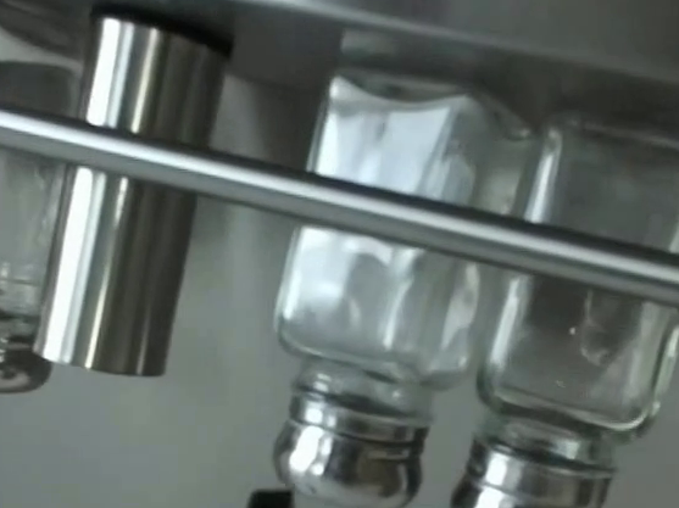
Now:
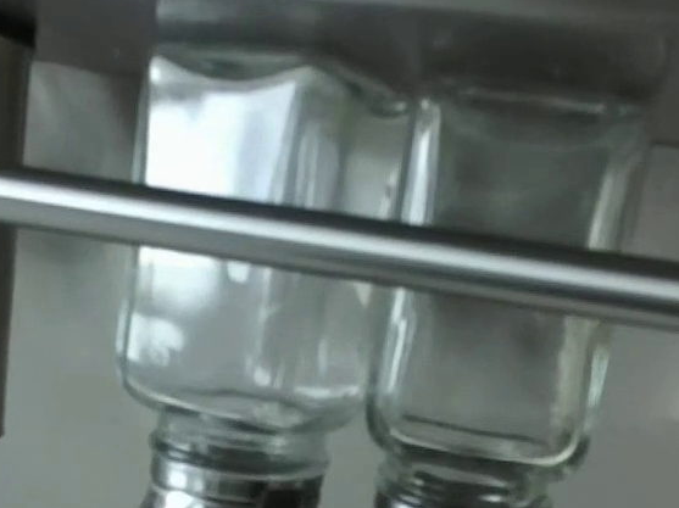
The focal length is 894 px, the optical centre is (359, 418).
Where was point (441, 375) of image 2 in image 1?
[539, 350]
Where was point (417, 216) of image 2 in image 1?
[536, 216]
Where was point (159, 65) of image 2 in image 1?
[338, 83]
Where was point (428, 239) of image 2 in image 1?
[542, 233]
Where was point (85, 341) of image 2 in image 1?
[205, 309]
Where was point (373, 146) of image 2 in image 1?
[503, 163]
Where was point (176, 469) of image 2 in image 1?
[313, 407]
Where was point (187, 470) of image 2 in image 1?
[323, 409]
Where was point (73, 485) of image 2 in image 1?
[174, 437]
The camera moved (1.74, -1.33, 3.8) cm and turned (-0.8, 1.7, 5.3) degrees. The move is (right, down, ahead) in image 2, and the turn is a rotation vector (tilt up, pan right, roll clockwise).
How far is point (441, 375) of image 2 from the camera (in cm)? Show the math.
Match in image 1: (539, 350)
Lens distortion: small
Without the rotation = (539, 350) rotated by (0.8, -1.7, -5.3) degrees = (504, 323)
Parallax in x = 504 − 441 = 63 px
Pixels from centre = 504 − 359 = 145 px
Depth = (focal length × move right − pixels from centre × move ahead) ÷ parallax = (894 × 1.74 − 145 × 3.8) ÷ 63 = (1555.56 − 551) ÷ 63 = 1004.56 ÷ 63 = 15.9 cm
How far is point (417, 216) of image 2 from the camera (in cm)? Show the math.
Match in image 1: (536, 216)
Lens distortion: small
Without the rotation = (536, 216) rotated by (0.8, -1.7, -5.3) degrees = (489, 190)
Parallax in x = 489 − 417 = 72 px
Pixels from centre = 489 − 359 = 130 px
Depth = (focal length × move right − pixels from centre × move ahead) ÷ parallax = (894 × 1.74 − 130 × 3.8) ÷ 72 = (1555.56 − 494) ÷ 72 = 1061.56 ÷ 72 = 14.7 cm
